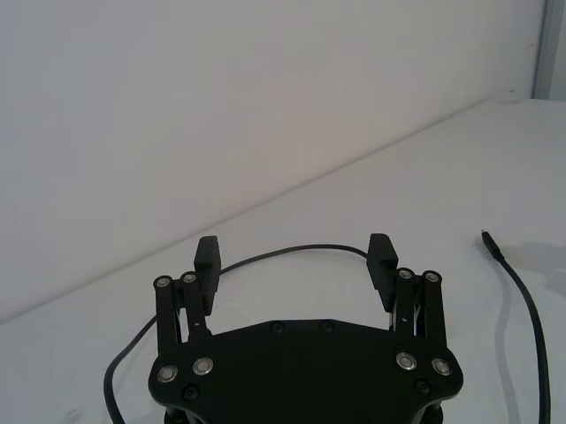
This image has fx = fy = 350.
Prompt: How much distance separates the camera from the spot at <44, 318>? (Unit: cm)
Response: Looks like 34.6 cm.

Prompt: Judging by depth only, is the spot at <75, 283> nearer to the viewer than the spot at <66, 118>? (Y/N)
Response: N

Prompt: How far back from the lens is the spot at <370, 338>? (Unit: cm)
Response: Maybe 10.5 cm.

